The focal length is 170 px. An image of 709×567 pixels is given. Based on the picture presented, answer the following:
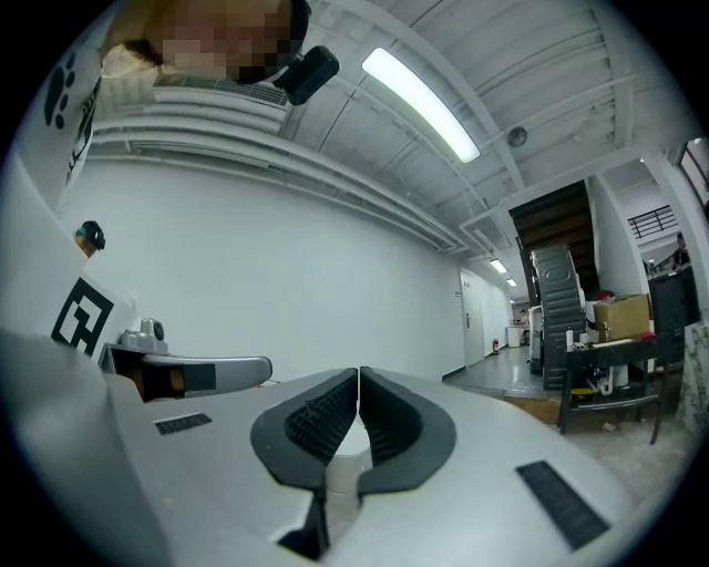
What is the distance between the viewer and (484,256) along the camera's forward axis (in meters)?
2.893

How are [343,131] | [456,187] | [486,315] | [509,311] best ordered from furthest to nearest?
[509,311] > [486,315] > [456,187] > [343,131]

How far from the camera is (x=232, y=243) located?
1.182 metres

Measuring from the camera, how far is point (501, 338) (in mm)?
3820

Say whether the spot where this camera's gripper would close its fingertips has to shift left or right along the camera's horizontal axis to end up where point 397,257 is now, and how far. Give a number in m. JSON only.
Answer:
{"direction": "right", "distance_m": 0.511}

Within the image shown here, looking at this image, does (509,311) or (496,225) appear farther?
(509,311)

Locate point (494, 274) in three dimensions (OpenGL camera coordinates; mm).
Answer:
(3738, 251, -3834)

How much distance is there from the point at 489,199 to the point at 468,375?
2.695 meters

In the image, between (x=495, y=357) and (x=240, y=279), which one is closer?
(x=240, y=279)

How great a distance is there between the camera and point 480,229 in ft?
7.045

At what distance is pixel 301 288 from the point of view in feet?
4.703

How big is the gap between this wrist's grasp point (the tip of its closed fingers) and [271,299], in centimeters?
137.6

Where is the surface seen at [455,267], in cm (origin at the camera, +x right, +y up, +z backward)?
(189.5, 30.8, -297.5)

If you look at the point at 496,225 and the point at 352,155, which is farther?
the point at 496,225

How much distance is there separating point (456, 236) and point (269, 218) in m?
2.455

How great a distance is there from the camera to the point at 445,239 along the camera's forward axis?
2359 millimetres

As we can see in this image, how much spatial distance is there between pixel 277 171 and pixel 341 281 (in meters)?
1.315

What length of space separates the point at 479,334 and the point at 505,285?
253.9cm

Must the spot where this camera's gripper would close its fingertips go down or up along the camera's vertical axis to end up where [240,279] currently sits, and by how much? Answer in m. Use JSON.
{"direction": "up", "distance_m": 0.082}

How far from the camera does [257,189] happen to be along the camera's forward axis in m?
1.359

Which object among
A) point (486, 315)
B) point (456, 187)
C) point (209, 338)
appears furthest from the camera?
point (486, 315)

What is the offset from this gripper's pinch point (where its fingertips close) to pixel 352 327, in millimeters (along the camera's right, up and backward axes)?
(-51, -384, -1507)

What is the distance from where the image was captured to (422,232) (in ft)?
7.612

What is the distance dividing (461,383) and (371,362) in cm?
154.1

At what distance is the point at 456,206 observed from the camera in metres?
2.042

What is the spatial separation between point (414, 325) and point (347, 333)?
978 millimetres

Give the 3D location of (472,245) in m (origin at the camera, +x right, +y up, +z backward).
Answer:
(2.042, 0.682, -2.615)
